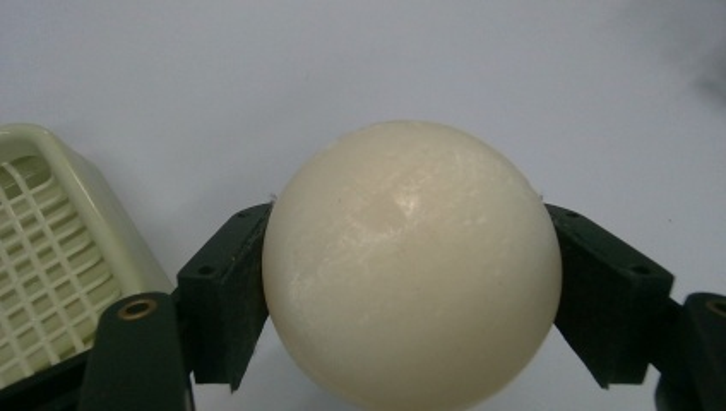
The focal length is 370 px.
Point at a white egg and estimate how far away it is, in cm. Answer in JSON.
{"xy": [411, 274], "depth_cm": 6.8}
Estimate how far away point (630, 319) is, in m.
0.067
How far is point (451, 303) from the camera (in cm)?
6.7
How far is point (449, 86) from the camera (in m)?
0.234
